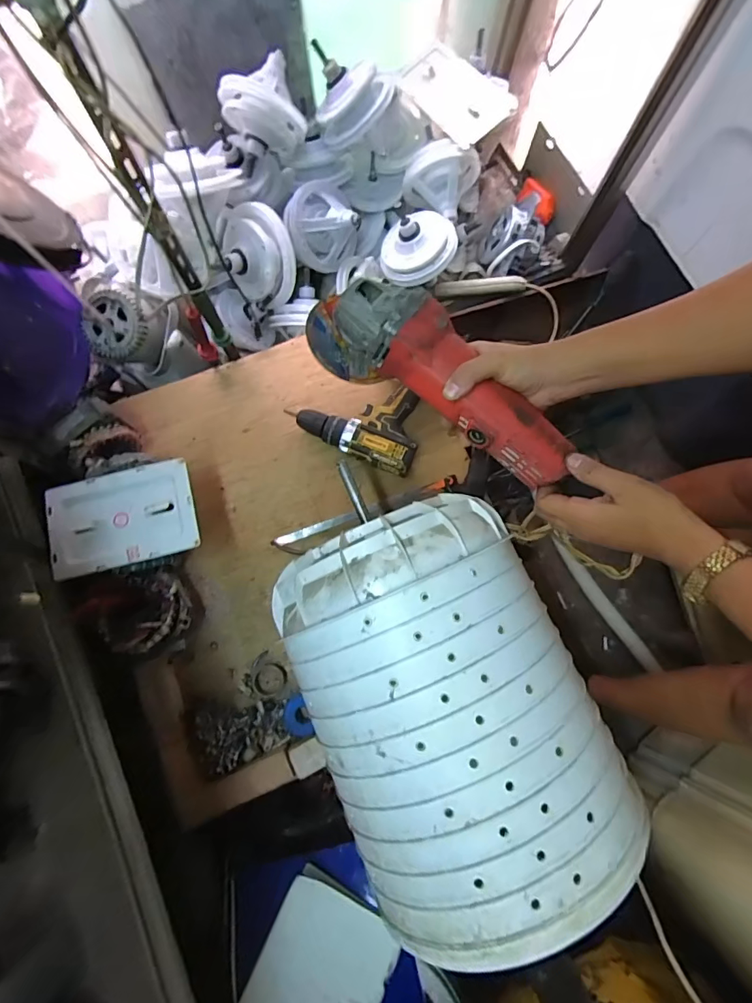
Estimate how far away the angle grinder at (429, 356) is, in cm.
42.0
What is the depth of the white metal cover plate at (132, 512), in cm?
61.9
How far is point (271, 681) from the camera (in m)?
0.667
